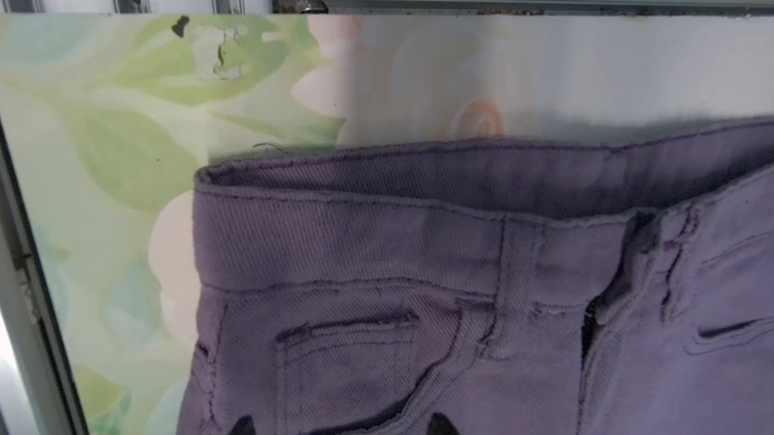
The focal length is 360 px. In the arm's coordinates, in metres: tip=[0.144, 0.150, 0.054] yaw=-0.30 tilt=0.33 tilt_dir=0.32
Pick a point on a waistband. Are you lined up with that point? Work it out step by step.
Waistband: pixel (452, 215)
Going straight down, the gripper lands at: (312, 346)
Offset right in the image ≈ 0.050 m
Offset up in the image ≈ 0.041 m
Image right, in the arm's axes = (cos(yaw), sin(yaw)) = (cos(-0.30), sin(-0.30)) = (0.955, -0.296)
Image up, in the arm's axes = (-sin(yaw), cos(yaw)) = (0.296, 0.955)
Move = offset right * image right + offset up * image up = 0.050 * (0.955, -0.296) + 0.041 * (0.296, 0.955) = (0.060, 0.024) m
Goal = tip + move = (0.144, 0.150) + (0.060, 0.024) = (0.204, 0.174) m
Length of the move = sqrt(0.060^2 + 0.024^2) = 0.065 m
Lined up (within 0.02 m)? 0.065 >= 0.02, so no
